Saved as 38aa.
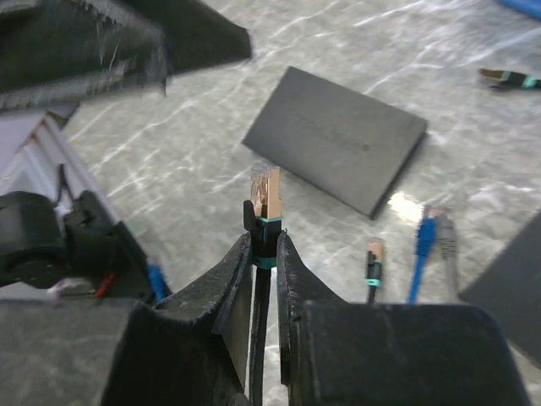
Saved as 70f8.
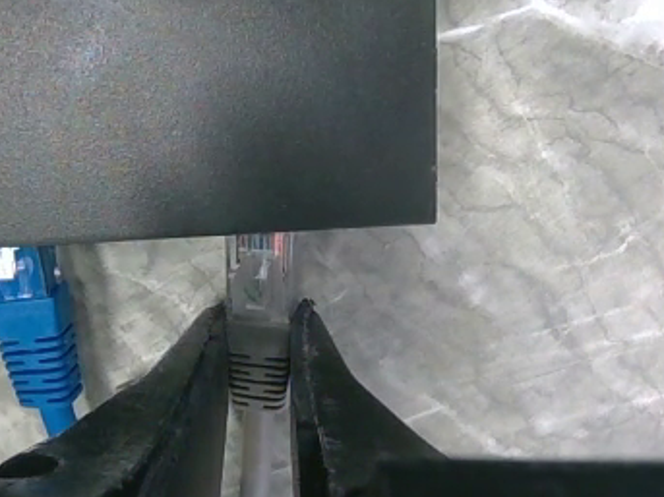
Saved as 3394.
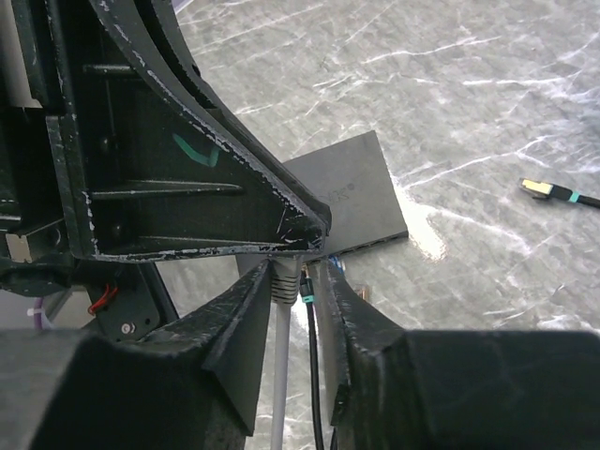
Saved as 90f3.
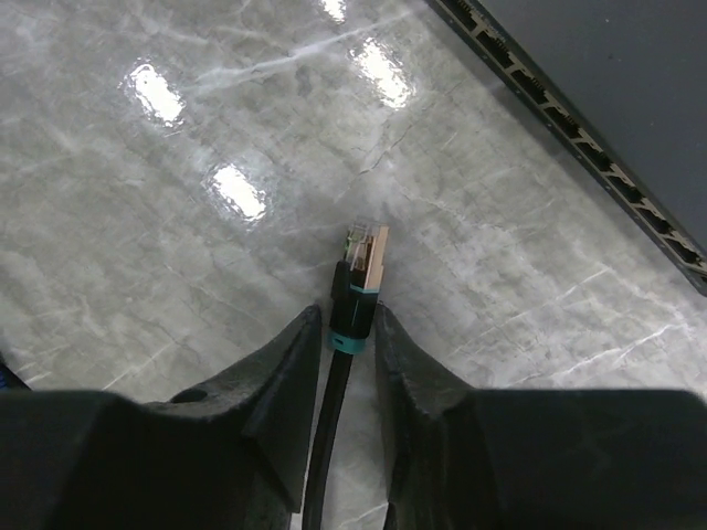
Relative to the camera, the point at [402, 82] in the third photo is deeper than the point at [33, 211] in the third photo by 25.2 centimetres.
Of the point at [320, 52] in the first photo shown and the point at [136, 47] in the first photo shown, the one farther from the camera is the point at [320, 52] in the first photo shown.
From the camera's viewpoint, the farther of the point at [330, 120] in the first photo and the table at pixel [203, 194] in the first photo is the table at pixel [203, 194] in the first photo.
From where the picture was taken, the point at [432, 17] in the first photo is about 33.4 centimetres away.
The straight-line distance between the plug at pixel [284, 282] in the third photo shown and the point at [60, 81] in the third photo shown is 10.1 centimetres.
